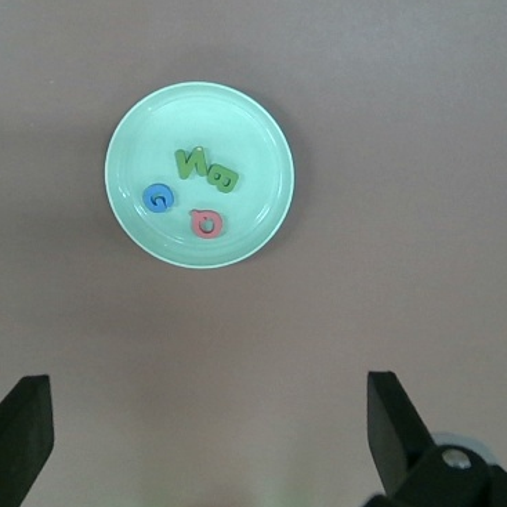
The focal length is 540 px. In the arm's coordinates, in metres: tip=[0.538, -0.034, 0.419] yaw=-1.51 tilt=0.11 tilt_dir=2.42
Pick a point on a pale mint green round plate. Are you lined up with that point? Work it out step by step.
Pale mint green round plate: pixel (239, 171)
Spot straight below the gripper: (261, 167)
Gap right in the image ≈ -0.023 m
Gap up in the image ≈ -0.005 m
Image right, in the arm's axes = (cos(yaw), sin(yaw)) = (cos(-1.51), sin(-1.51)) = (0.061, -0.998)
Image up, in the arm's axes = (-sin(yaw), cos(yaw)) = (0.998, 0.061)
Move = gap right × image right + gap up × image up = -0.023 × (0.061, -0.998) + (-0.005) × (0.998, 0.061) = (-0.006, 0.023) m
Target = tip + move = (0.538, -0.034) + (-0.006, 0.023) = (0.532, -0.011) m
Length of the move = √((-0.006)² + 0.023²) = 0.024 m
Lined up (within 0.02 m)? 0.024 ≥ 0.02, so no
